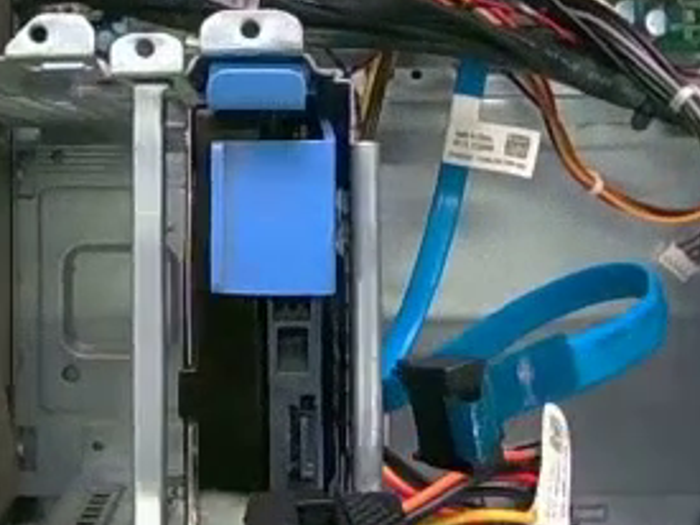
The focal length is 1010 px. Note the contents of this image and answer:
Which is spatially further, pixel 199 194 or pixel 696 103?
pixel 696 103

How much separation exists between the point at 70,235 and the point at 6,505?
0.084m

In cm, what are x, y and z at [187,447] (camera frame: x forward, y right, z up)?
(17.9, -2.9, -3.2)

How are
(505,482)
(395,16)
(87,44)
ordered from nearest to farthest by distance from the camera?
(87,44)
(505,482)
(395,16)

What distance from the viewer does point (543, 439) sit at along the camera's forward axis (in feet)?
0.646

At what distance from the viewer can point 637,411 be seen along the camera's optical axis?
34.0 centimetres

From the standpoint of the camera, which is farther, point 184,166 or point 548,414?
point 548,414

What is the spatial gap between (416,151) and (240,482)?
16.8cm

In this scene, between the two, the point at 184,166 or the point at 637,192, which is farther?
the point at 637,192

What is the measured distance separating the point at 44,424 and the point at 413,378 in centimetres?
15.6

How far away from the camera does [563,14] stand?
259 millimetres

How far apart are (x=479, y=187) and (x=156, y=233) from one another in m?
0.176

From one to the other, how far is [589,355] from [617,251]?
148 millimetres

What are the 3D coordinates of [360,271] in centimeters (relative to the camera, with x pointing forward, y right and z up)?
(18.3, 0.2, -0.1)

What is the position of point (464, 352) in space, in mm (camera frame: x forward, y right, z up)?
(220, 24, -19)

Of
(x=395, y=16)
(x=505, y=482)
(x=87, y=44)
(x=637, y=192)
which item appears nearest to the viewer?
(x=87, y=44)

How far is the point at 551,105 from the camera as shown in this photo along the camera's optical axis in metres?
0.284

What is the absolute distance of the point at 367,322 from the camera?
0.184 m

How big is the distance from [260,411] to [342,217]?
0.120ft

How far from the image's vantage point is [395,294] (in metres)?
0.329

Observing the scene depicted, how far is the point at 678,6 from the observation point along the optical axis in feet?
1.028

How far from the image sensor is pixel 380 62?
259 millimetres

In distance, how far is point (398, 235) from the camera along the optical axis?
32.7 centimetres
